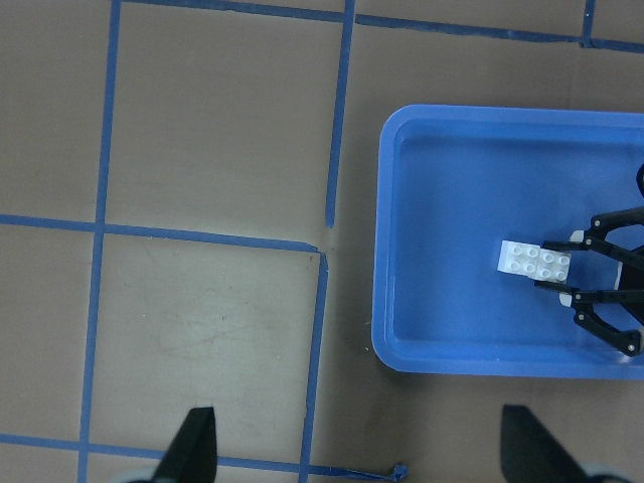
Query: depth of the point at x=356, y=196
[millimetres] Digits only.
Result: 491
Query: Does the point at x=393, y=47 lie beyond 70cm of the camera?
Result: no
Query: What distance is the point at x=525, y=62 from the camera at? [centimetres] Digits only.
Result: 48.2
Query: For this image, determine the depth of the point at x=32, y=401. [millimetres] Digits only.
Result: 506
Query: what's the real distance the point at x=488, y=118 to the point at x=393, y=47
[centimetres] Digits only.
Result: 12.3
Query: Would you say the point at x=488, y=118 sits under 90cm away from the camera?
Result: yes
